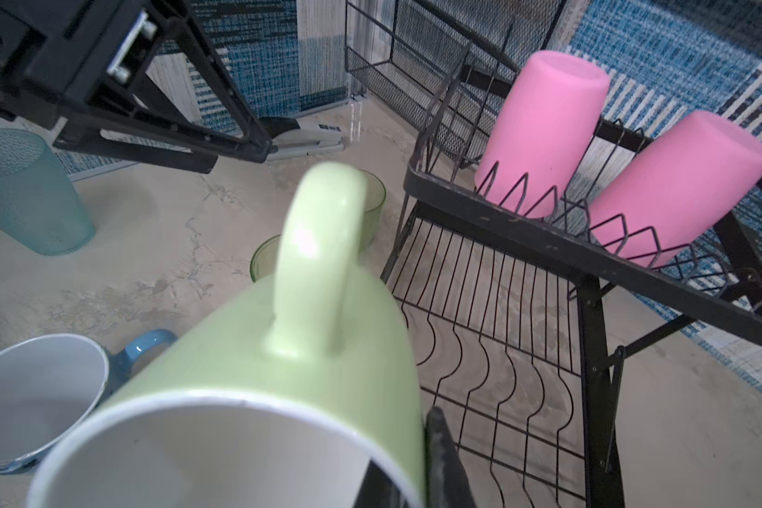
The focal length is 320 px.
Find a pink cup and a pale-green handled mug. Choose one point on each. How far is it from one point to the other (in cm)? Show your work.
Pink cup: at (546, 122), depth ≈ 23.2 cm
Pale-green handled mug: at (250, 398), depth ≈ 5.9 cm
Difference across the image ≈ 17.3 cm
Depth difference = 23.2 - 5.9 = 17.3 cm
Straight-line distance = sqrt(difference across the image^2 + depth difference^2) = sqrt(17.3^2 + 17.3^2) = 24.5 cm
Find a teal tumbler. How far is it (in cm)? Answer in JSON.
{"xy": [45, 227], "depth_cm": 34.5}
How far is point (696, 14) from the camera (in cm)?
38.2
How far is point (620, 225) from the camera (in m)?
0.267
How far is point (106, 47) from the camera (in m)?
0.119
